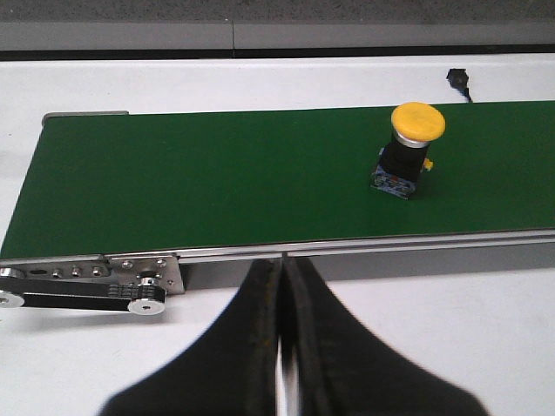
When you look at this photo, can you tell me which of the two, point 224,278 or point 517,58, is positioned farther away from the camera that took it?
Point 517,58

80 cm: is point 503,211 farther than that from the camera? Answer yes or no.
No

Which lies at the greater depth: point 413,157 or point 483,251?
Point 483,251

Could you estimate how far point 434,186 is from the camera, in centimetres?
36.4 cm

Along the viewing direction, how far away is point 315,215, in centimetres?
34.5 cm

